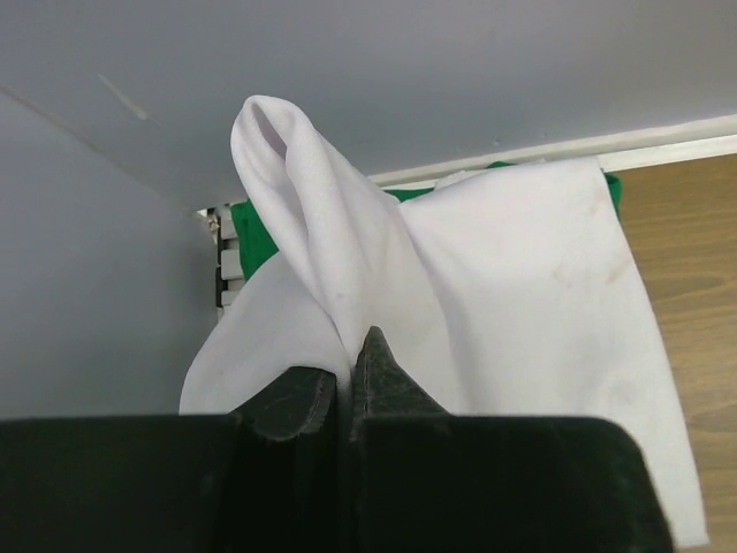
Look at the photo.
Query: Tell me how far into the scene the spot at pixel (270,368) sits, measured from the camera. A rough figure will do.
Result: ~104 millimetres
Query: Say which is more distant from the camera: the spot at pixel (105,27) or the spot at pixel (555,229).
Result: the spot at pixel (555,229)
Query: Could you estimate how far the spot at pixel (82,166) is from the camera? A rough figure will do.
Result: ~225 millimetres
